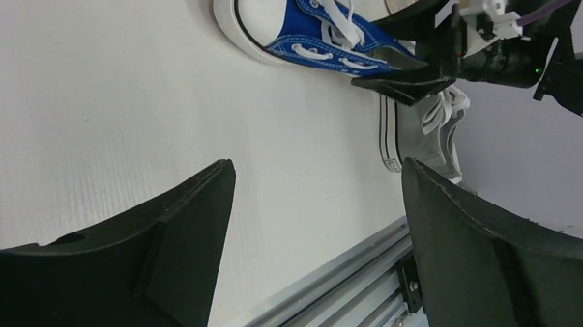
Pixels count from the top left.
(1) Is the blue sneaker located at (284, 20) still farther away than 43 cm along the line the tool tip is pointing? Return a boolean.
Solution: false
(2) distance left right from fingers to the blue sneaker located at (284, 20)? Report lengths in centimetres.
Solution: It comes to 2.9 cm to the left.
